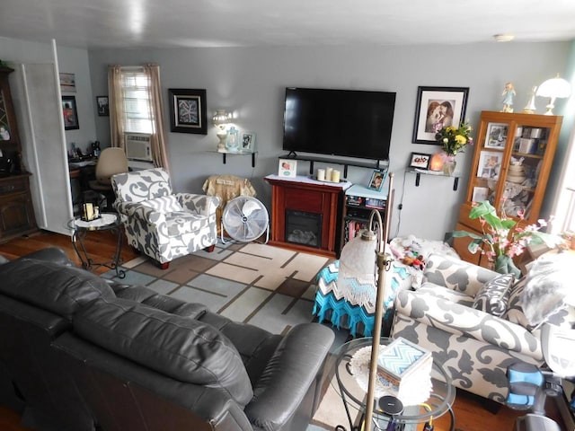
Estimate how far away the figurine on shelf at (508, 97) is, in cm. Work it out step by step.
Edges: (511, 82), (505, 112)
Physical size: about 27.9 cm
Size in the image = sqrt((511 - 505)^2 + (112 - 82)^2) = 31 px
Focal length: about 380 px
Distance = focal length * physical size / size in the image = 380 * 27.9 / 31 = 342.0 cm
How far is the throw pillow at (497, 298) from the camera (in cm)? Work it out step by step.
Edges: (507, 274), (494, 316)
Physical size: about 26.7 cm
Size in the image = sqrt((507 - 494)^2 + (316 - 274)^2) = 44 px
Distance = focal length * physical size / size in the image = 380 * 26.7 / 44 = 230.6 cm
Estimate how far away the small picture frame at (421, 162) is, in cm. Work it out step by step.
Edges: (409, 159), (429, 163)
Physical size: about 21.6 cm
Size in the image = sqrt((429 - 409)^2 + (163 - 159)^2) = 20 px
Distance = focal length * physical size / size in the image = 380 * 21.6 / 20 = 410.4 cm
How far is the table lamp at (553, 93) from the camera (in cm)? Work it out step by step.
Edges: (571, 85), (544, 113)
Physical size: about 30.8 cm
Size in the image = sqrt((571 - 544)^2 + (113 - 85)^2) = 39 px
Distance = focal length * physical size / size in the image = 380 * 30.8 / 39 = 300.1 cm
